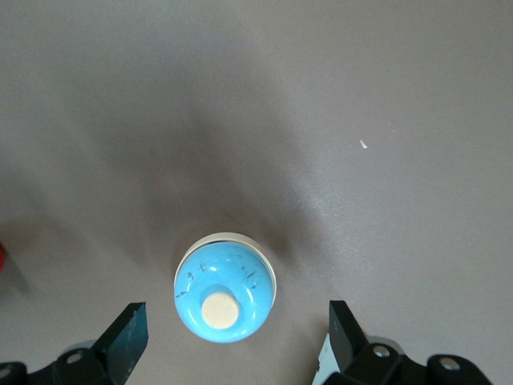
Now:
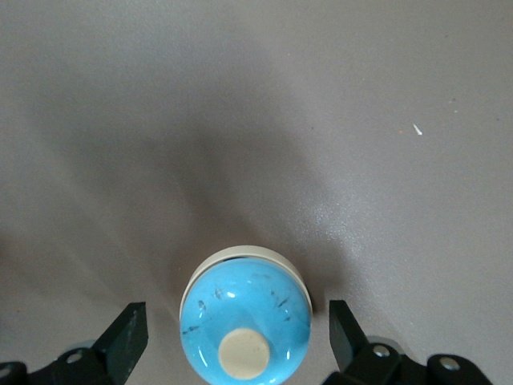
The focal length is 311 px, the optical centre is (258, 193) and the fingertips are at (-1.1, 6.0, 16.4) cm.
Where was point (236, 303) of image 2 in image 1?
[215, 275]
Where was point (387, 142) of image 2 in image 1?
[339, 153]
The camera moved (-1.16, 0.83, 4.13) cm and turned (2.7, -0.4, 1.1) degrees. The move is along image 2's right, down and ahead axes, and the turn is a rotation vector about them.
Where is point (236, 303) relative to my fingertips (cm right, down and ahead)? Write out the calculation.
Match in image 1: (215, 275)
Lens distortion: small
With the camera's turn undone = (215, 275) rotated by (-2.7, 0.4, -1.1) degrees = (218, 292)
Parallax in x = 218 - 236 = -18 px
Pixels from centre = 218 - 258 = -40 px
Depth = (focal length × move right - pixels from centre × move ahead) / parallax = (311 × (-1.16) - (-40) × 4.13) / (-18) = (-360.76 - (-165.2)) / (-18) = -195.56 / (-18) = 10.9 cm
Right of the camera = (x - centre x) × depth / focal length = (236 - 258) × 10.9 / 311 = -0.8 cm
Down from the camera = (y - centre y) × depth / focal length = (303 - 193) × 10.9 / 311 = 3.9 cm
From the fingertips = (right, down, depth) - fingertips = (-0.8, 3.9, 10.9) - (-1.1, 6.0, 16.4) = (0.3, -2.1, -5.5) cm
If I closed now, would that point be between the fingertips? no
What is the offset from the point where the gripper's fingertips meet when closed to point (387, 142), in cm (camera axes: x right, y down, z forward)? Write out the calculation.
Match in image 1: (339, 153)
Lens distortion: small
With the camera's turn undone = (339, 153) rotated by (-2.7, 0.4, -1.1) degrees = (340, 166)
Parallax in x = 340 - 387 = -47 px
Pixels from centre = 340 - 258 = 82 px
Depth = (focal length × move right - pixels from centre × move ahead) / parallax = (311 × (-1.16) - 82 × 4.13) / (-47) = (-360.76 - 338.66) / (-47) = -699.42 / (-47) = 14.9 cm
Right of the camera = (x - centre x) × depth / focal length = (387 - 258) × 14.9 / 311 = 6.2 cm
Down from the camera = (y - centre y) × depth / focal length = (142 - 193) × 14.9 / 311 = -2.4 cm
From the fingertips = (right, down, depth) - fingertips = (6.2, -2.4, 14.9) - (-1.1, 6.0, 16.4) = (7.3, -8.4, -1.5) cm
If I closed now, would that point be between the fingertips? no
